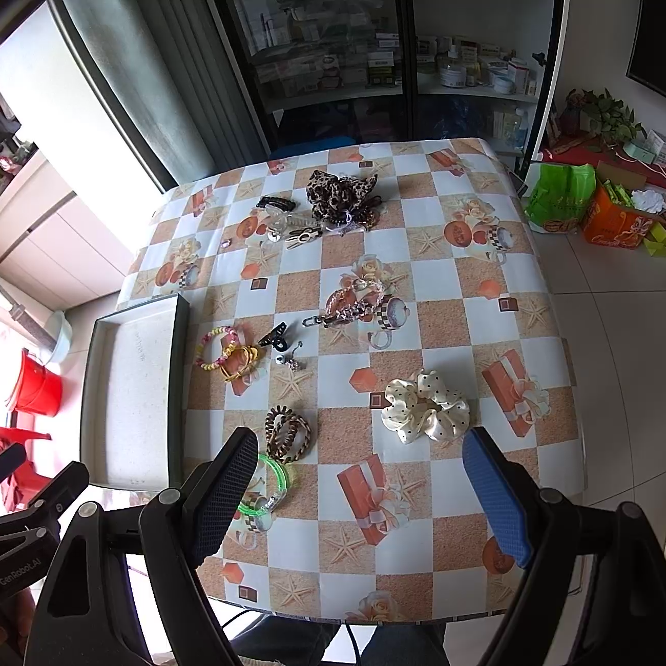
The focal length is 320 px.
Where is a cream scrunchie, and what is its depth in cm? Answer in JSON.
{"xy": [422, 406], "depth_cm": 32.3}
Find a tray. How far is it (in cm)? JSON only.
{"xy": [132, 384], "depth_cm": 40.6}
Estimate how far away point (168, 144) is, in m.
0.49
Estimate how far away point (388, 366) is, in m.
0.38
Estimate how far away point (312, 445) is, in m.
0.35
